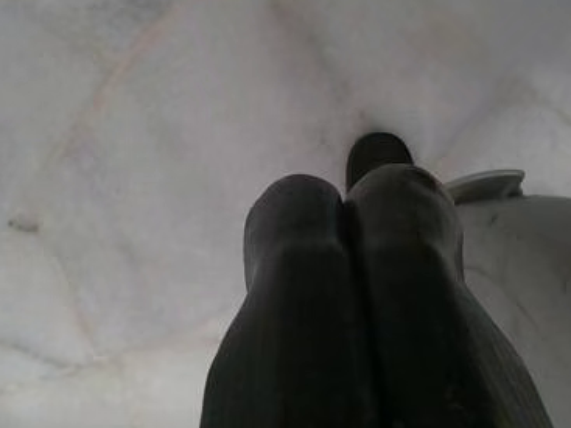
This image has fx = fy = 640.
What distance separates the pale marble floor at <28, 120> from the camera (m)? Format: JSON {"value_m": 0.625}
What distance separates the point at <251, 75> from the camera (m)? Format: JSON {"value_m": 0.609}
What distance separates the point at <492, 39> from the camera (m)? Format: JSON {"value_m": 0.597}
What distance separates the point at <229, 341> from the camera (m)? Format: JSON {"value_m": 0.072}
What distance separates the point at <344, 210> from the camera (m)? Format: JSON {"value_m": 0.089}
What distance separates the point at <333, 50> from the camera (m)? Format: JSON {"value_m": 0.603}
